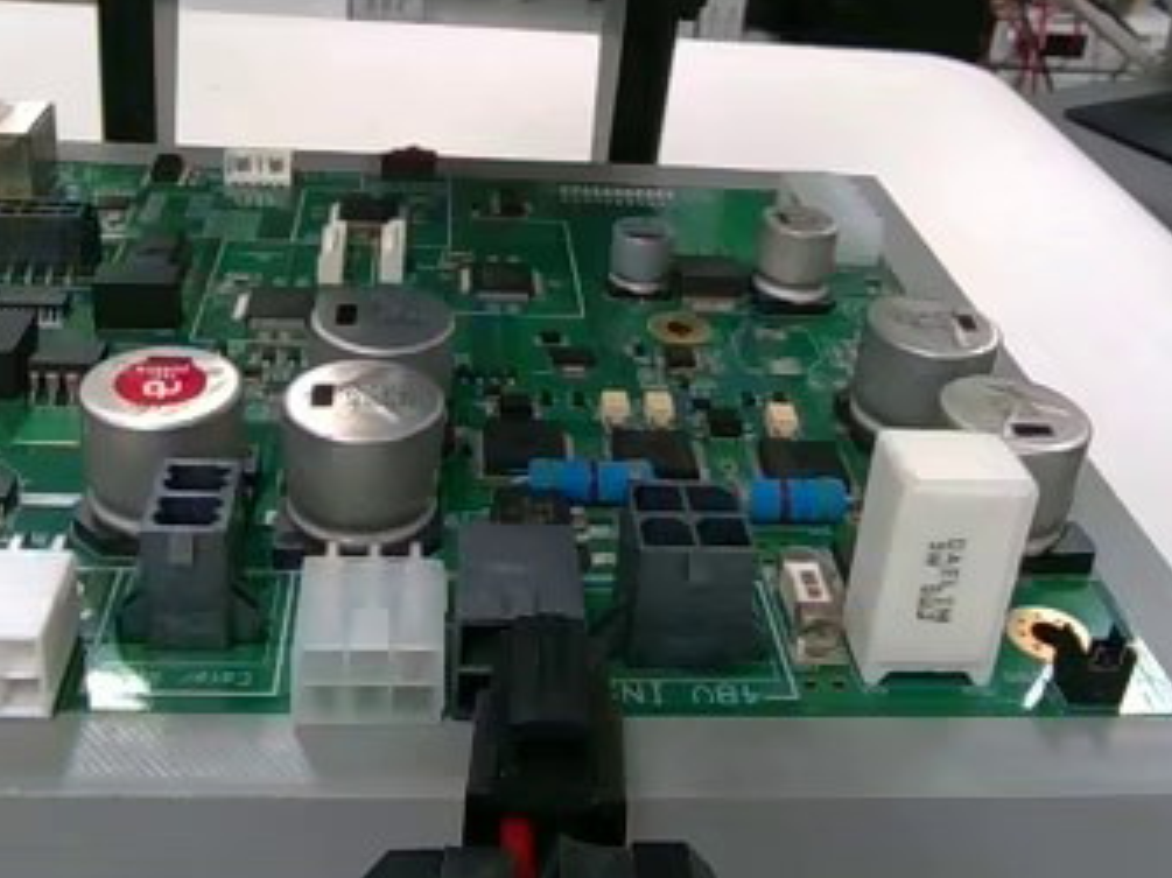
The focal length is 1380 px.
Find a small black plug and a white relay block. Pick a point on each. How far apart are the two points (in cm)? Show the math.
Small black plug: at (540, 715), depth ≈ 11.4 cm
White relay block: at (935, 547), depth ≈ 13.3 cm
Offset in the image plane ≈ 3.9 cm
Depth offset = 13.3 - 11.4 = 1.9 cm
Distance = √(offset in the image plane² + depth offset²) = √(3.9² + 1.9²) = 4.3 cm
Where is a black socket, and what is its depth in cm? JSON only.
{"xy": [519, 582], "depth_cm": 13.6}
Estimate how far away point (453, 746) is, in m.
0.130
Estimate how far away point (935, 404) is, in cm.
17.8
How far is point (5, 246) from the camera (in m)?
0.213
